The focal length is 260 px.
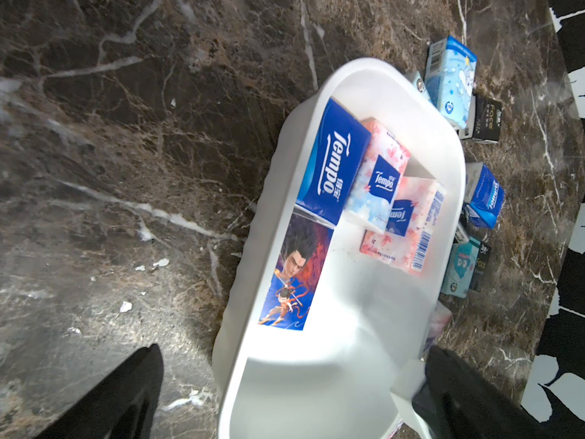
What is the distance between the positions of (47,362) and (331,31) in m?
0.275

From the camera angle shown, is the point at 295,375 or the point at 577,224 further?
the point at 577,224

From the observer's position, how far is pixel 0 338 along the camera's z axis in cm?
13.6

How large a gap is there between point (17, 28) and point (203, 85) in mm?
84

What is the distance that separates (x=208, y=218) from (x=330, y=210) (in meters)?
0.084

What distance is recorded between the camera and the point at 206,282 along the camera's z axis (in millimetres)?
183

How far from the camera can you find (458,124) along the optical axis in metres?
0.266

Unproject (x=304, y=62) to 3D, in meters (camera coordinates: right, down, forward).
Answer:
(0.009, -0.113, 0.198)

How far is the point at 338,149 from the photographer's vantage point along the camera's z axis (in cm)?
17.7

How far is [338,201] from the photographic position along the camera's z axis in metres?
0.185

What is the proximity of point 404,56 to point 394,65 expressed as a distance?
18mm

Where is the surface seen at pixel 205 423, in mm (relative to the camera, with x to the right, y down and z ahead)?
(-63, 140, 197)

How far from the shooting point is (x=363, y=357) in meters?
0.234

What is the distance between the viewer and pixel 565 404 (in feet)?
1.868

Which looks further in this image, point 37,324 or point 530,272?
point 530,272

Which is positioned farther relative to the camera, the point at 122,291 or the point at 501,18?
the point at 501,18

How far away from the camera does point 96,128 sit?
0.468 ft

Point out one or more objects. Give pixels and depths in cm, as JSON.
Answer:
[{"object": "cartoon-figure pack", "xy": [293, 273], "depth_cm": 17.6}, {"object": "blue Tempo pack", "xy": [332, 160], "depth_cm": 17.5}, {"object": "storage box", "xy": [454, 156], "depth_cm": 20.5}]
